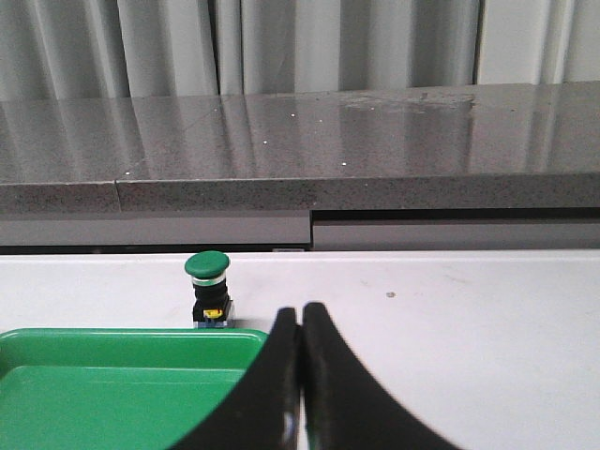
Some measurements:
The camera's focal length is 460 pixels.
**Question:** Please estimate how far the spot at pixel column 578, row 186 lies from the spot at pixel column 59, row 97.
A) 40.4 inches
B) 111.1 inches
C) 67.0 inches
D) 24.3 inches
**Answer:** A) 40.4 inches

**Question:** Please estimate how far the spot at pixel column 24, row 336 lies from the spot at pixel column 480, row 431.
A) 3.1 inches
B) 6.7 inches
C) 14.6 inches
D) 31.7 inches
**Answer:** C) 14.6 inches

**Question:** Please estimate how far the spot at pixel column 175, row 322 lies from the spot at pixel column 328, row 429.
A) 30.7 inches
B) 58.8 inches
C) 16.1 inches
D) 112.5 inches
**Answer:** C) 16.1 inches

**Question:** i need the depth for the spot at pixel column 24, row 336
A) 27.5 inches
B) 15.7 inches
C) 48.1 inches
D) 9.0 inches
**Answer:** B) 15.7 inches

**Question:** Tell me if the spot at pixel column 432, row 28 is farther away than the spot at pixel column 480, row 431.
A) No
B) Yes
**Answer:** B) Yes

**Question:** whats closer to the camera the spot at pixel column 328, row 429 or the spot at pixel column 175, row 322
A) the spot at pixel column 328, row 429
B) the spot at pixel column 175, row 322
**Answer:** A) the spot at pixel column 328, row 429

